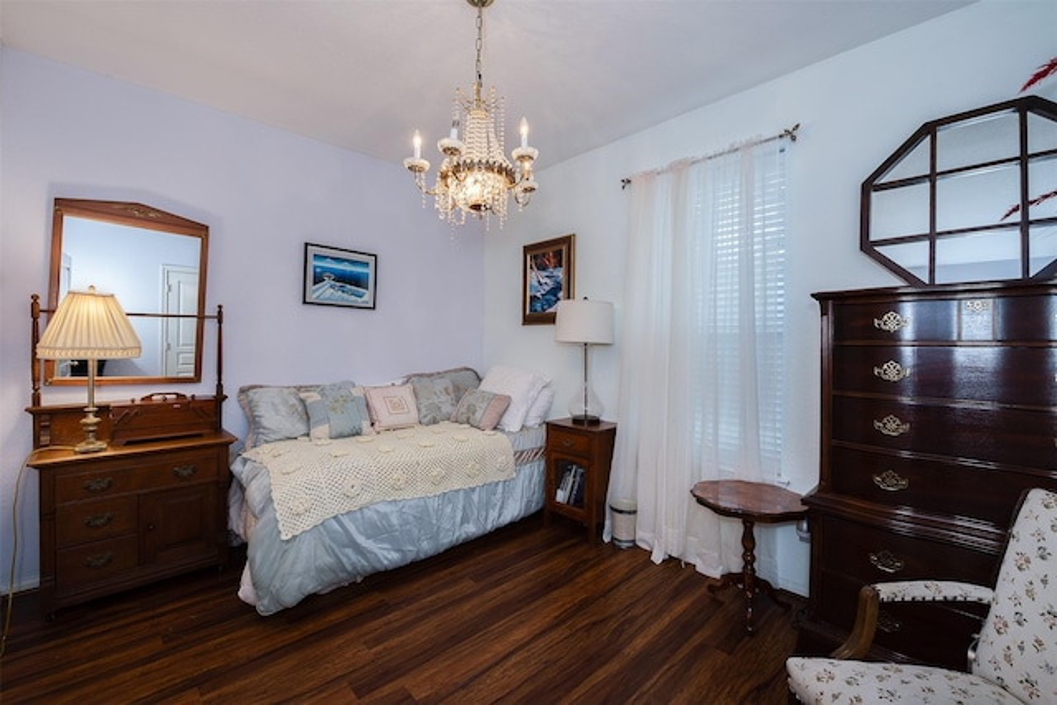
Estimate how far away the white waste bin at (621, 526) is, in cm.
291.4
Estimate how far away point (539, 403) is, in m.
3.508
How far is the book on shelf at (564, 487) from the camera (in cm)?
317.2
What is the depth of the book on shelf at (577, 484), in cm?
309.4
